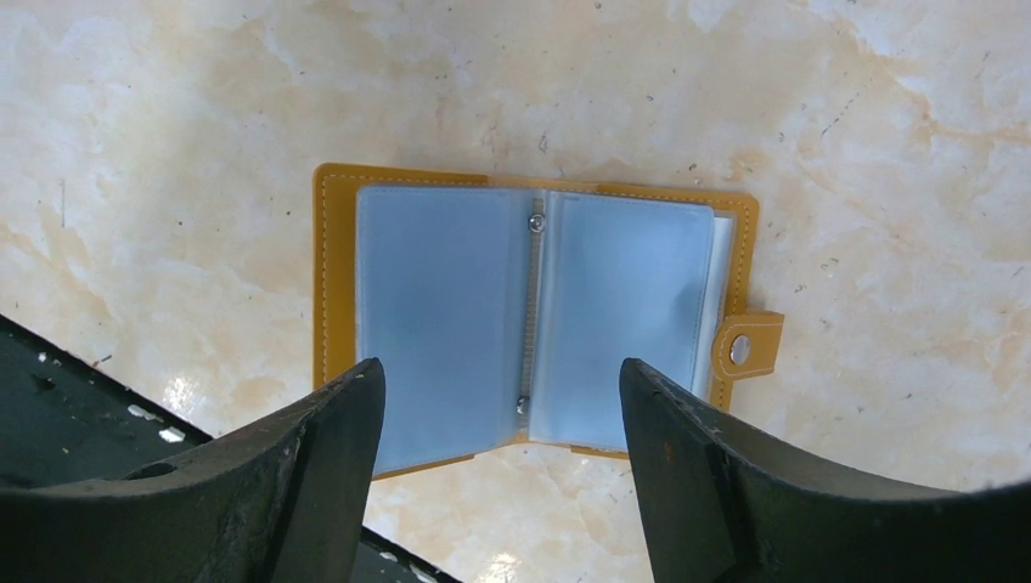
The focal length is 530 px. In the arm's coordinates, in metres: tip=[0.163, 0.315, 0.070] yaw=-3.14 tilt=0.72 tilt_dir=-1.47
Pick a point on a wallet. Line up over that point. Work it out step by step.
Wallet: at (502, 282)
Going straight down, the gripper lands at: (515, 331)
Offset right in the picture ≈ -0.004 m
Offset up in the picture ≈ 0.019 m
Picture right, in the arm's axes = (cos(yaw), sin(yaw)) = (cos(-3.14), sin(-3.14)) = (-1.000, -0.002)
Picture up, in the arm's axes = (-sin(yaw), cos(yaw)) = (0.002, -1.000)
Move = offset right × picture right + offset up × picture up = -0.004 × (-1.000, -0.002) + 0.019 × (0.002, -1.000) = (0.004, -0.019) m
New position = tip + move = (0.163, 0.315) + (0.004, -0.019) = (0.167, 0.296) m
Distance to move = √(0.004² + (-0.019)²) = 0.019 m
Already lined up (within 0.02 m)? 0.019 < 0.02, so yes
